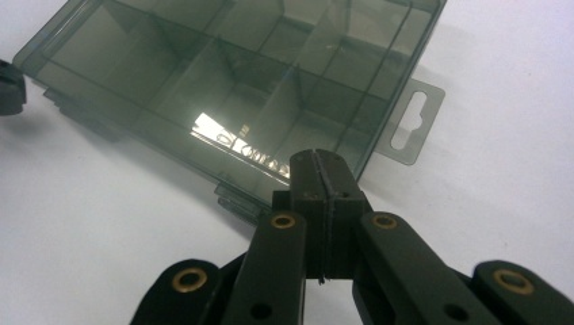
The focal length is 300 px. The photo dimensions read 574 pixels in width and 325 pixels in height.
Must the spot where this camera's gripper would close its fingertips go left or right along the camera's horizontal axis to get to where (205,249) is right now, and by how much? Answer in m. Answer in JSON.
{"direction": "left", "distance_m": 0.052}

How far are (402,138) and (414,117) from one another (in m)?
0.016

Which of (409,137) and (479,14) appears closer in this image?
(409,137)

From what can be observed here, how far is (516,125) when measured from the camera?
0.160 metres

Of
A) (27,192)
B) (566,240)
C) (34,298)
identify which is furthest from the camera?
(27,192)

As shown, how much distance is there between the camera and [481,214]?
0.478 ft

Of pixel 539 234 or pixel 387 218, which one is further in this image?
pixel 539 234

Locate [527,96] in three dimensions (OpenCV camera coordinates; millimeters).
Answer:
(136, -37, 165)

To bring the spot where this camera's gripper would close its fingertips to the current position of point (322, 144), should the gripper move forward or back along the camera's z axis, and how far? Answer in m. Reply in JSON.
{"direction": "forward", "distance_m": 0.057}

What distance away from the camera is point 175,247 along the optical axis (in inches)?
6.31

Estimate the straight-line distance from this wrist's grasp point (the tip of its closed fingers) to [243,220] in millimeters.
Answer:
61

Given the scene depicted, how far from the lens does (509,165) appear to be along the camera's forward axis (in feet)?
0.501

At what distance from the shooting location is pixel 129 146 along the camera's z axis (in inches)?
7.37

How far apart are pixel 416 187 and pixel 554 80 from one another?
104 mm

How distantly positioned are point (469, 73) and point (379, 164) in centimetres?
8.1

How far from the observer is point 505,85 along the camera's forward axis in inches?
6.66

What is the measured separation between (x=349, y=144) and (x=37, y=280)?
0.191m

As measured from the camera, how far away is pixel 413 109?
0.171m

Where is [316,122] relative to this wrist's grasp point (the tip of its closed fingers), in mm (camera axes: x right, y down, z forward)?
(9, -30, 61)

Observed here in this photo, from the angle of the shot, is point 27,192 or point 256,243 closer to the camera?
point 256,243

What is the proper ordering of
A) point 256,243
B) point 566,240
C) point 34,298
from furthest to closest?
1. point 34,298
2. point 566,240
3. point 256,243

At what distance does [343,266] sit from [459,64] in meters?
0.160

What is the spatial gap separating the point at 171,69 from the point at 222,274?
0.172m

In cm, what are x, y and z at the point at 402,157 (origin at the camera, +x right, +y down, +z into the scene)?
(6.4, -0.2, 16.1)

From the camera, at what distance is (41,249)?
17.0 centimetres

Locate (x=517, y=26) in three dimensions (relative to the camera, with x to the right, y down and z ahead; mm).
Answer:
(144, -85, 182)

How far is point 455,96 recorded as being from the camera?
0.559 ft
